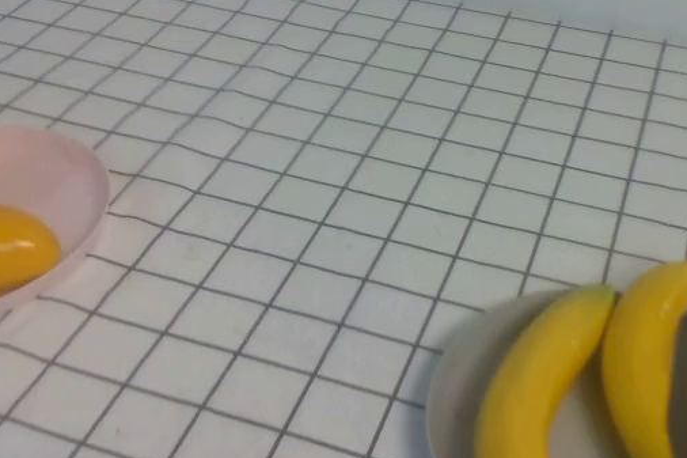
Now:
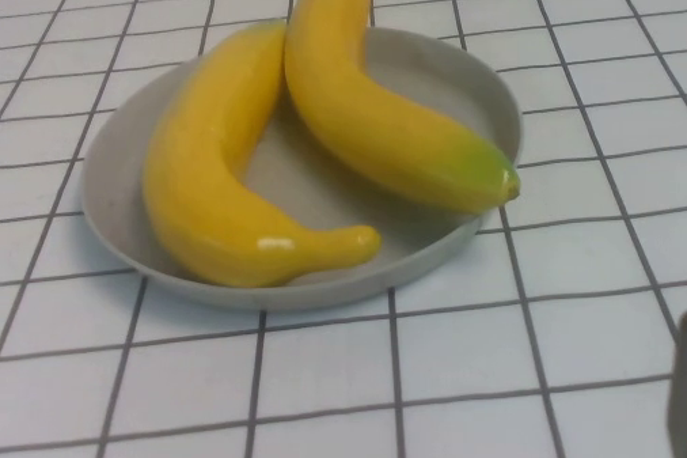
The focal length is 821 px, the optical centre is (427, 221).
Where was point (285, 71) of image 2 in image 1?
[606, 354]
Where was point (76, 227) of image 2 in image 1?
[410, 419]
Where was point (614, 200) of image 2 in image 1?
out of view
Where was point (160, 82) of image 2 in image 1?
[500, 307]
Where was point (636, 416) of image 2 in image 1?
out of view
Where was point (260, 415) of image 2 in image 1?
out of view
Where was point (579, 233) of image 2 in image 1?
out of view
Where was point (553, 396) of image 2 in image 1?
out of view
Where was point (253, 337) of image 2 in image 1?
out of view
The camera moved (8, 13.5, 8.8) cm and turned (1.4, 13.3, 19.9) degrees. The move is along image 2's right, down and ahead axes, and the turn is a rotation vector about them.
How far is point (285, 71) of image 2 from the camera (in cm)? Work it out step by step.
Match in image 1: (606, 354)
Lens distortion: small
With the camera's turn undone = (606, 354) rotated by (-1.4, -13.3, -19.9) degrees = (454, 335)
Shift in y = 335 - 71 = 264 px
Pixels from centre = 335 - 221 = 114 px
Depth = (focal length · move down - pixels from centre · move ahead) / shift = (821 · 13.5 - 114 · 8.8) / 264 = (11083.5 - 1003.2) / 264 = 10080.3 / 264 = 38.2 cm
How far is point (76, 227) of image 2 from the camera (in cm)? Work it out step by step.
Match in image 1: (410, 419)
Lens distortion: small
With the camera's turn undone = (410, 419) rotated by (-1.4, -13.3, -19.9) degrees = (293, 472)
Shift in y = 472 - 227 = 245 px
Pixels from centre = 472 - 221 = 251 px
Depth = (focal length · move down - pixels from centre · move ahead) / shift = (821 · 13.5 - 251 · 8.8) / 245 = (11083.5 - 2208.8) / 245 = 8874.7 / 245 = 36.2 cm
